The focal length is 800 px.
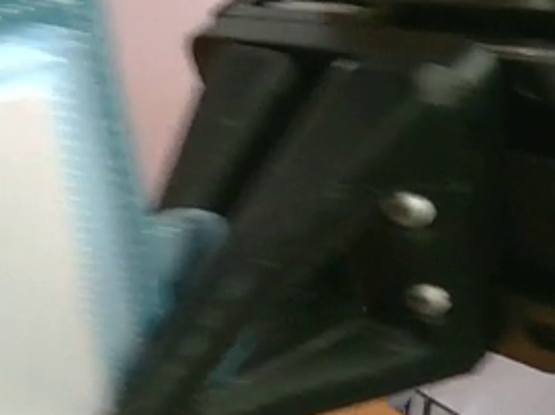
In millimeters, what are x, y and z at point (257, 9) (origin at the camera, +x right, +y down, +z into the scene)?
(-5, -42, 175)

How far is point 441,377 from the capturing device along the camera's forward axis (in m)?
0.156

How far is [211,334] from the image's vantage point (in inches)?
4.94

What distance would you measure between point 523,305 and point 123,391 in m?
0.076

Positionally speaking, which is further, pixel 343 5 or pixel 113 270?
pixel 343 5

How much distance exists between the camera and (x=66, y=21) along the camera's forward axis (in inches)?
3.98

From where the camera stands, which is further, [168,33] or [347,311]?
[168,33]

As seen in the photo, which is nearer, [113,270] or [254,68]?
[113,270]

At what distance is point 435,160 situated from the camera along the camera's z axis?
0.437ft

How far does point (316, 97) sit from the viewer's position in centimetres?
15.3

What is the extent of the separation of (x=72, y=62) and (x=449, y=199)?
0.068 m

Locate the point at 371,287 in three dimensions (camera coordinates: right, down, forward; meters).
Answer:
(0.018, 0.015, 0.153)

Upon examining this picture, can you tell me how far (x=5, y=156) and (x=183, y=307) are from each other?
0.042 meters

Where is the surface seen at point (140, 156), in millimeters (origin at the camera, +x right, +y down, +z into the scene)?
(-133, -49, 775)

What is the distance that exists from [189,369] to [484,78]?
0.217ft

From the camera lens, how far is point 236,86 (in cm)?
15.4

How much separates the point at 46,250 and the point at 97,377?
0.024m

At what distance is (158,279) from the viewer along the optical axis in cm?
12.6

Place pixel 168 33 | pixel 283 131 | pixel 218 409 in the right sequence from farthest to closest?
pixel 168 33, pixel 283 131, pixel 218 409

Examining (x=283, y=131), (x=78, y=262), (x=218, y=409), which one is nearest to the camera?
(x=78, y=262)

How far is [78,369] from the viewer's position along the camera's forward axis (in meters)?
0.114

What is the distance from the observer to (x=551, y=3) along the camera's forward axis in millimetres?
140

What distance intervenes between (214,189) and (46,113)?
0.048 metres
